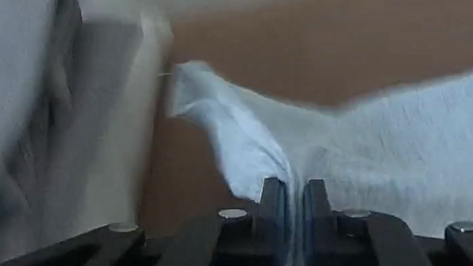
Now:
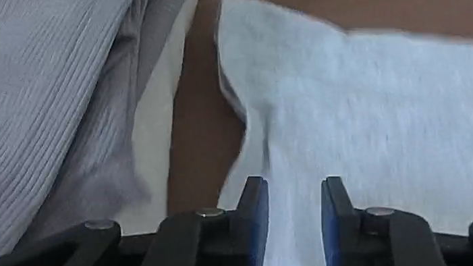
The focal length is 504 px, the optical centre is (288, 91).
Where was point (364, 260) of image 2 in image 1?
on the gripper
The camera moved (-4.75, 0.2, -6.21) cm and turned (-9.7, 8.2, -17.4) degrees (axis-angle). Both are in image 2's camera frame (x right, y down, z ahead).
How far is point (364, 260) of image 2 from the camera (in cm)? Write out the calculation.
Match in image 1: it moves with the camera, so can't triangulate
Depth ~ 10.0 cm
